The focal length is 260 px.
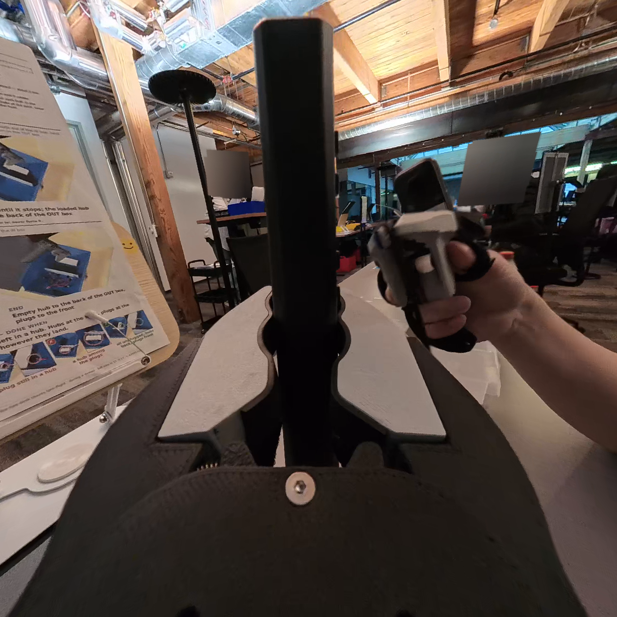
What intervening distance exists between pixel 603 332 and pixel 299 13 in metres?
3.434

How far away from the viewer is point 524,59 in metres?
4.127

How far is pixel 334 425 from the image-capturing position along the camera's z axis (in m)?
0.077

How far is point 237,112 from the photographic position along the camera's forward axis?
13.044 feet

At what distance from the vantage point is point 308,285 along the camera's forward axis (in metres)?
0.088

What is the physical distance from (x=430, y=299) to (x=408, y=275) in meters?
0.033

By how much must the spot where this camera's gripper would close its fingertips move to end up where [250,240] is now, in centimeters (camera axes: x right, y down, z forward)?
(-24.4, -27.6, 94.8)

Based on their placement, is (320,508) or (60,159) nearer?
(320,508)

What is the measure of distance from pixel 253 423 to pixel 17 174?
454mm

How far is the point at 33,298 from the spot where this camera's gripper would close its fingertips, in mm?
355

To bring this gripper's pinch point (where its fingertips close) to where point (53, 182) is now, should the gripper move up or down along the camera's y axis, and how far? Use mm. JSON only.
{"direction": "up", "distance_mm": 153}

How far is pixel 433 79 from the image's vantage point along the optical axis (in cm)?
477.5

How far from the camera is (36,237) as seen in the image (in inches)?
12.33

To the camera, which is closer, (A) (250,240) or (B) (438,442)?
(B) (438,442)

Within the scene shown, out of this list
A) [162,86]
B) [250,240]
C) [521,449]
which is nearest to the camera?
[521,449]

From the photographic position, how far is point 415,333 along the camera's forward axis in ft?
0.755

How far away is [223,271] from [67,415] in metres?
1.372

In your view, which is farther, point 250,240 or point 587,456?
point 250,240

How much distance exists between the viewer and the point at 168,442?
62 mm

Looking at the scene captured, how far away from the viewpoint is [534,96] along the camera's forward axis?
14.685ft

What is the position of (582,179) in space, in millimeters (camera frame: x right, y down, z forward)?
(4893, -2301, 4629)

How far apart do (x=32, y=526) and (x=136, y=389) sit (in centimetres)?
185.5

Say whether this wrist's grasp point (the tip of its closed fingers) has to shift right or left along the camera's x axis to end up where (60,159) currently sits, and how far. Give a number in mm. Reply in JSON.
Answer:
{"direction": "left", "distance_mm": 329}

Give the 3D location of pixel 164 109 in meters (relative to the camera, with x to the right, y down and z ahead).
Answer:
(-1.757, -2.431, 3.156)

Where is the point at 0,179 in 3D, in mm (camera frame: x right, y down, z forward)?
(-355, -148, 298)

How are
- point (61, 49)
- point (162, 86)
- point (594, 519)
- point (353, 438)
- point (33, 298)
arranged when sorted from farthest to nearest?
1. point (61, 49)
2. point (162, 86)
3. point (33, 298)
4. point (594, 519)
5. point (353, 438)

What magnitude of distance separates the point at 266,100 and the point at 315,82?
0.014 meters
